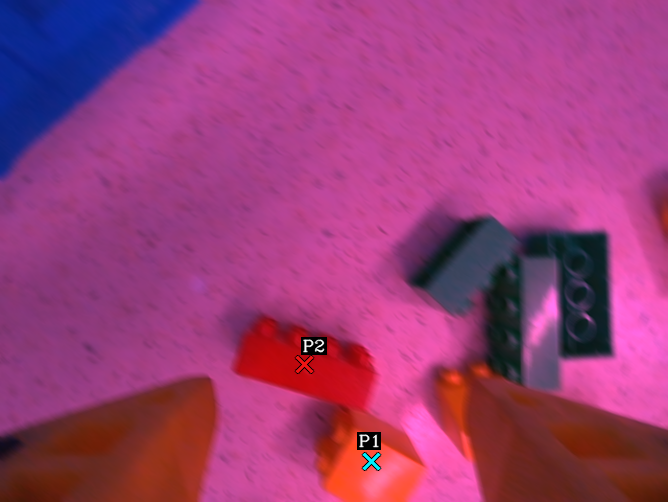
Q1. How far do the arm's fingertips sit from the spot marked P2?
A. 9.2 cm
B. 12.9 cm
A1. A

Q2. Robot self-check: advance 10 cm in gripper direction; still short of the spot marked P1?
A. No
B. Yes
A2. A

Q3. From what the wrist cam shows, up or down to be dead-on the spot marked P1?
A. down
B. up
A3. A

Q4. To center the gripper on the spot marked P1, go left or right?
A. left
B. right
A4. B

